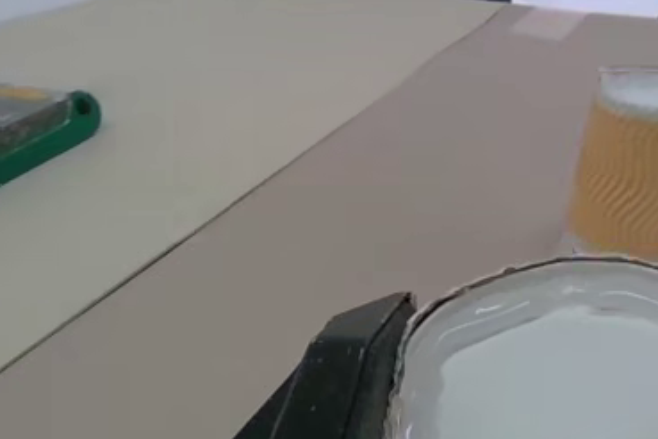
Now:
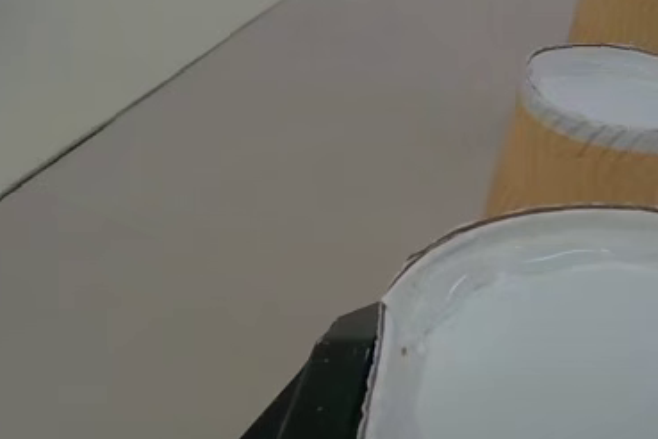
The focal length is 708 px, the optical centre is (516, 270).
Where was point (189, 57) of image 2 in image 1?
[251, 182]
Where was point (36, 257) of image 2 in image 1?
[80, 374]
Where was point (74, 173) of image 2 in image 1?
[129, 296]
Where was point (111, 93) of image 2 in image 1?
[178, 219]
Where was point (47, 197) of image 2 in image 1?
[102, 318]
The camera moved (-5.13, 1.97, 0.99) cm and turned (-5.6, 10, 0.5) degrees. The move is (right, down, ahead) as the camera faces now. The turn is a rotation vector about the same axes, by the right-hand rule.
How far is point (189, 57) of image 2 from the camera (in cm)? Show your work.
In image 1: (251, 182)
Lens distortion: small
Without the rotation = (251, 182) rotated by (5.6, -10, -0.5) degrees = (91, 103)
Shift in x = 91 - 189 = -98 px
Pixels from centre = 91 - 516 = -425 px
Depth = (focal length * move right - pixels from centre * move ahead) / shift = (708 * (-5.13) - (-425) * 0.99) / (-98) = (-3632.04 - (-420.75)) / (-98) = -3211.29 / (-98) = 32.8 cm
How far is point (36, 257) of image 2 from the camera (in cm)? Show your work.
In image 1: (80, 374)
Lens distortion: too large to triangulate
Estimated depth: about 20.9 cm
